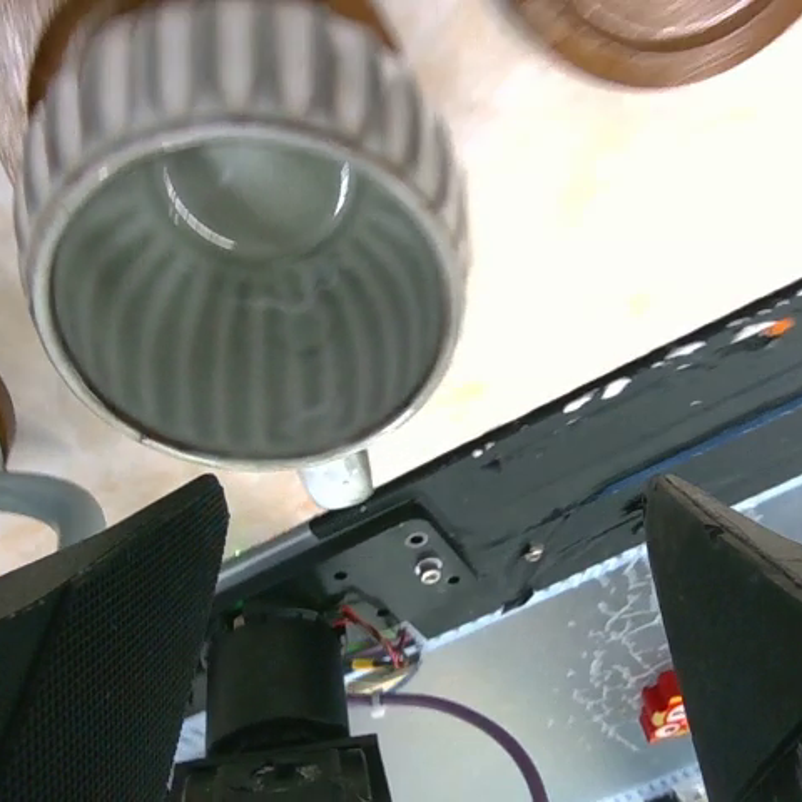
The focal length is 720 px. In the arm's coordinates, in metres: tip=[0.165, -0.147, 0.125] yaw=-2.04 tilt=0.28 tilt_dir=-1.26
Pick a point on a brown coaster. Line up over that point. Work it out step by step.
Brown coaster: at (645, 42)
Spot straight below the gripper: (413, 419)
Error right in the picture ≈ 0.081 m
Error up in the picture ≈ 0.061 m
Picture right, in the arm's axes = (cos(yaw), sin(yaw)) = (cos(-2.04), sin(-2.04)) = (-0.452, -0.892)
Picture up, in the arm's axes = (-sin(yaw), cos(yaw)) = (0.892, -0.452)
Move = error right × picture right + error up × picture up = 0.081 × (-0.452, -0.892) + 0.061 × (0.892, -0.452) = (0.018, -0.100) m
New position = tip + move = (0.165, -0.147) + (0.018, -0.100) = (0.183, -0.247) m
Distance to move = √(0.018² + (-0.100)²) = 0.102 m
Already lined up (within 0.02 m)? 0.102 ≥ 0.02, so no
